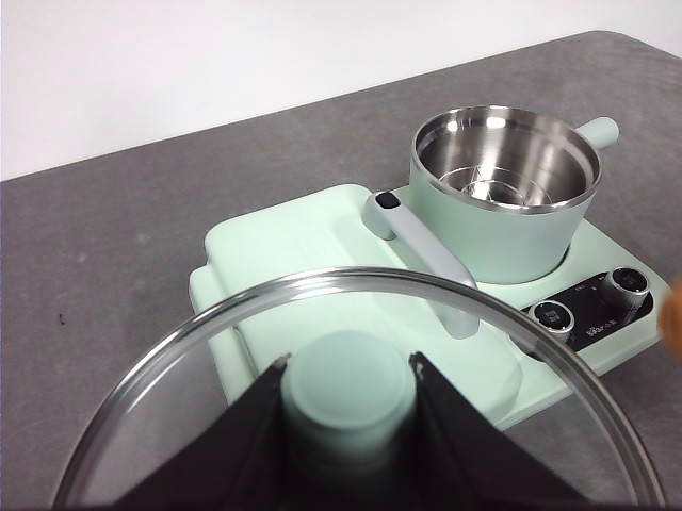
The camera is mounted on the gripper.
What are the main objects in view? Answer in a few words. Glass lid, pot, two-part green cooker, dark table
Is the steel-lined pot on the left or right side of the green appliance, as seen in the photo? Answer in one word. Right
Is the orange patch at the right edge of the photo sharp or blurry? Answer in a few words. It is blurry
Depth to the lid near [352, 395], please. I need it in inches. 3.6
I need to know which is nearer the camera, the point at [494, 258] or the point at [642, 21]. point at [494, 258]
